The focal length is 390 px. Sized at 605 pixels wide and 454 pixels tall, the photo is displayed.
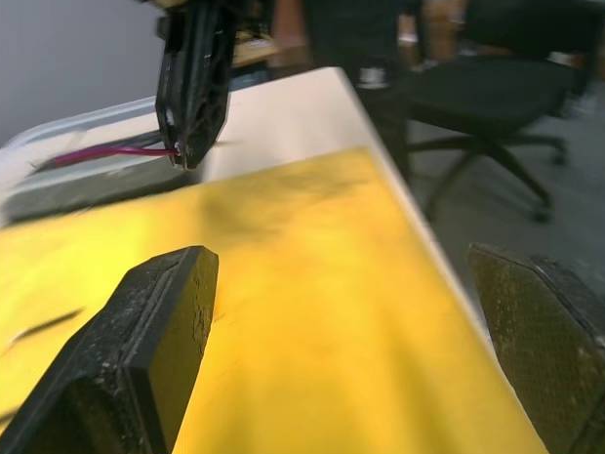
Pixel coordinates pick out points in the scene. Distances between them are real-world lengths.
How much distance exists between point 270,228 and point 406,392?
5.60 inches

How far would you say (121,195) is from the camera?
13.61 inches

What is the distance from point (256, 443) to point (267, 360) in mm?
39

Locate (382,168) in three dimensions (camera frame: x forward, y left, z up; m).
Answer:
(0.304, -0.063, 0.046)

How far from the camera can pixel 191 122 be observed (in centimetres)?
19.8

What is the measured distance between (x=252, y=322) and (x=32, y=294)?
174mm

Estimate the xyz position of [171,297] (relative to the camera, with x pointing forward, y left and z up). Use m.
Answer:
(0.069, 0.023, -0.012)

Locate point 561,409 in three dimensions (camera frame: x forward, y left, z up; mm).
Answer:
(66, -45, -32)

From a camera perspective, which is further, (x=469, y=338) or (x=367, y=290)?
(x=367, y=290)

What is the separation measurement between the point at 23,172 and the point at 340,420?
42.1cm

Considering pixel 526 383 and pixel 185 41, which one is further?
pixel 185 41

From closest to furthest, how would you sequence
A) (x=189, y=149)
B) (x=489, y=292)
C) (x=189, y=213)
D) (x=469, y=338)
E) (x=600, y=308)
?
(x=600, y=308) < (x=489, y=292) < (x=469, y=338) < (x=189, y=149) < (x=189, y=213)

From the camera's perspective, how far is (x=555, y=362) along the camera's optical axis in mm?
67

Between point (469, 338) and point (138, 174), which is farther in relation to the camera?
point (138, 174)

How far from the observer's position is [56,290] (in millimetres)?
270

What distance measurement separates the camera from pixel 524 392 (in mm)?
77

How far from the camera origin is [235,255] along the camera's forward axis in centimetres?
25.8

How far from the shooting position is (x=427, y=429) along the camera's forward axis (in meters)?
0.15

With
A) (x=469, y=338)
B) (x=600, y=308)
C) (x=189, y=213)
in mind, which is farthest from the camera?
(x=189, y=213)

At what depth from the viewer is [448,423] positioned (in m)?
0.15

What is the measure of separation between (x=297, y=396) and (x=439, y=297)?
0.09m

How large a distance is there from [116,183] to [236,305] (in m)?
0.18

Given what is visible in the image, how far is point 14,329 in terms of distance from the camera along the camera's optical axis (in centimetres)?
24.9
